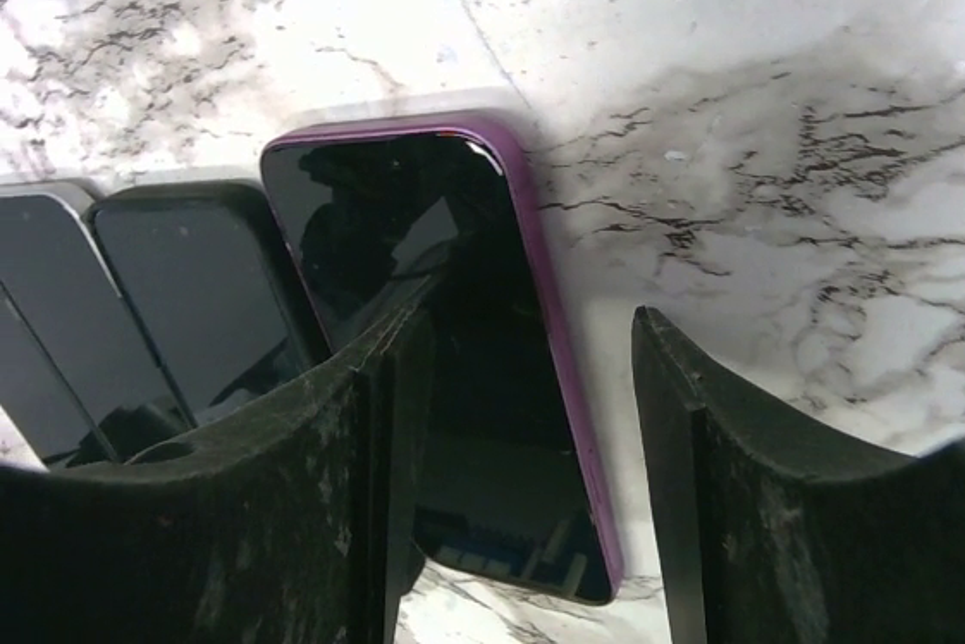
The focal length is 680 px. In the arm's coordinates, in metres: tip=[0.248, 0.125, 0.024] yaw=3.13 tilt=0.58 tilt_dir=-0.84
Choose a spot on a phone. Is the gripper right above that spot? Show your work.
Phone: at (387, 204)
Spot straight below the gripper: (532, 320)
Gap right in the image ≈ -0.033 m
Gap up in the image ≈ 0.024 m
Image right, in the arm's axes = (cos(yaw), sin(yaw)) = (cos(3.13), sin(3.13)) = (-1.000, 0.012)
Image up, in the arm's axes = (-sin(yaw), cos(yaw)) = (-0.012, -1.000)
Move = gap right * image right + gap up * image up = -0.033 * (-1.000, 0.012) + 0.024 * (-0.012, -1.000) = (0.033, -0.024) m
New position = tip + move = (0.248, 0.125) + (0.033, -0.024) = (0.281, 0.101) m
Distance to move = sqrt(0.033^2 + (-0.024)^2) = 0.041 m
Lined up (within 0.02 m)? 0.041 >= 0.02, so no
